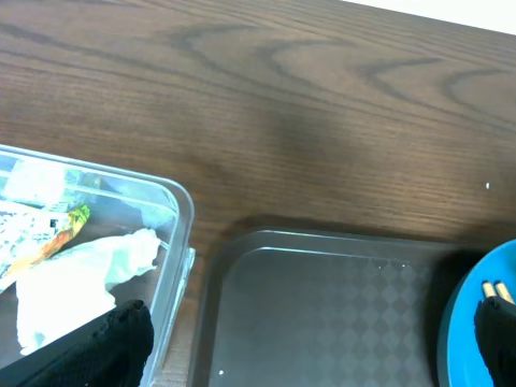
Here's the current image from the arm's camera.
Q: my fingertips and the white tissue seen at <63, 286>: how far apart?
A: About 0.210 m.
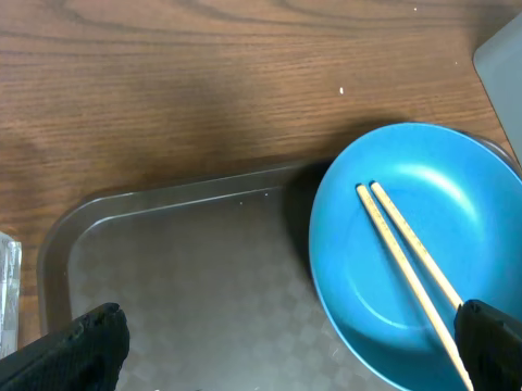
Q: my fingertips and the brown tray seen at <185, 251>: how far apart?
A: About 0.184 m.
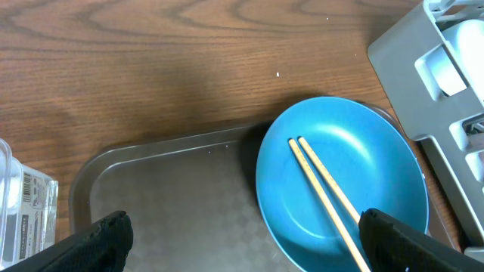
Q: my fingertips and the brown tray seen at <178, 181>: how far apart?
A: About 0.187 m.
